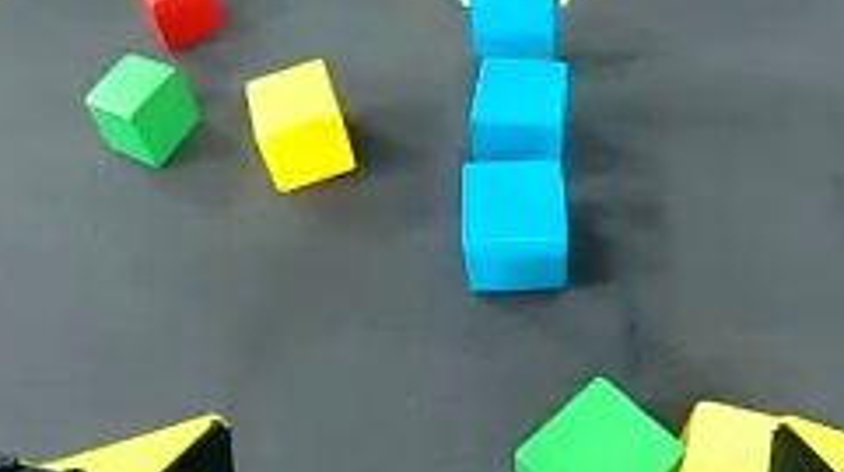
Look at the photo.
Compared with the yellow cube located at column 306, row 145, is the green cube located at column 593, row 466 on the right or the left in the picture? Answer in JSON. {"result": "right"}
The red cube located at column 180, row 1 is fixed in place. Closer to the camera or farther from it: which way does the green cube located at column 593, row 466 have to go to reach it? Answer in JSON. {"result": "farther"}
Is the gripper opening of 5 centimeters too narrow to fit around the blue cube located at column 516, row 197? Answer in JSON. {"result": false}
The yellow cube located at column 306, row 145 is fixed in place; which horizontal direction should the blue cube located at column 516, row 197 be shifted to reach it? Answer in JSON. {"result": "left"}
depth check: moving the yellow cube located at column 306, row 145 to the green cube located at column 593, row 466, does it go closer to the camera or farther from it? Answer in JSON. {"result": "closer"}
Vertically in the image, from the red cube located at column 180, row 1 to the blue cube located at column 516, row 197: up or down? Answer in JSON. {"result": "down"}
